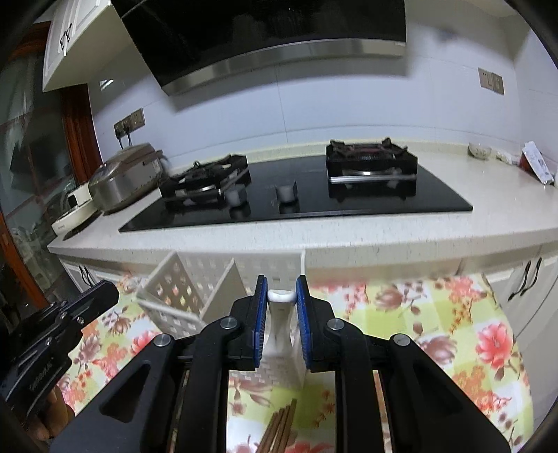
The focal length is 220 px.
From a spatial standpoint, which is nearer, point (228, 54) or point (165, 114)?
point (228, 54)

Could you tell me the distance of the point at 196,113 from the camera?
0.771 m

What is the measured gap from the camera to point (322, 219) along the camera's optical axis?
1.083 ft

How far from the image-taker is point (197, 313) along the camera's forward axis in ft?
0.788

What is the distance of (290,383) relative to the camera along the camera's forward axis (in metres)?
0.183

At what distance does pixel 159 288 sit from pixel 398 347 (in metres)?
0.213

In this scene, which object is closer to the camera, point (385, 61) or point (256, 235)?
point (256, 235)

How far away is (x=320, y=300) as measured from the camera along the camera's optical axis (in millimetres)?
100

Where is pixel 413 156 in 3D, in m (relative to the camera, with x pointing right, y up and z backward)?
(0.291, 0.161, -0.383)

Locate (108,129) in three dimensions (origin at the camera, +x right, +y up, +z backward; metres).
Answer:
(-1.012, 0.598, -0.852)

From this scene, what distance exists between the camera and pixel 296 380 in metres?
0.174

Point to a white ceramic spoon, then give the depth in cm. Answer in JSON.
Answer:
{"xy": [281, 315], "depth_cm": 12.8}

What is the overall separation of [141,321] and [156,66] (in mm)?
836

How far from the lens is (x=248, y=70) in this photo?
2.126 ft

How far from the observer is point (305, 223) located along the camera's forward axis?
0.330m

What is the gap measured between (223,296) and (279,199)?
23.5 cm

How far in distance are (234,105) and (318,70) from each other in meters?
0.355

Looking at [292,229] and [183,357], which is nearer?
[183,357]
